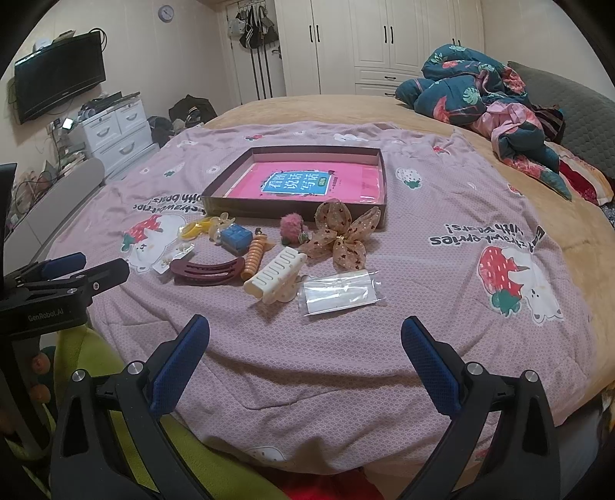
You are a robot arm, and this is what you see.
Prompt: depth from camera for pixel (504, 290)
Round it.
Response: approximately 22 centimetres

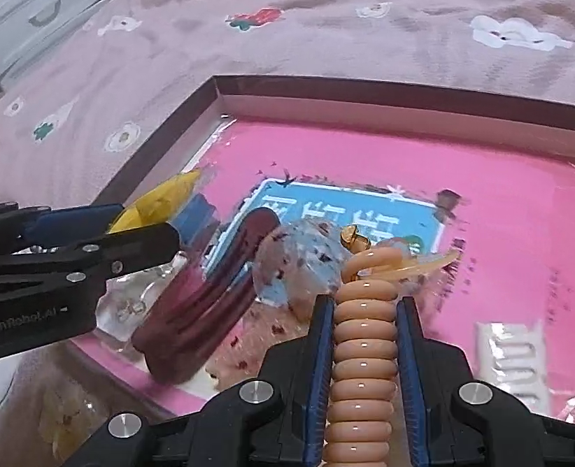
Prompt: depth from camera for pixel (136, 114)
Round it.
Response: approximately 39 centimetres

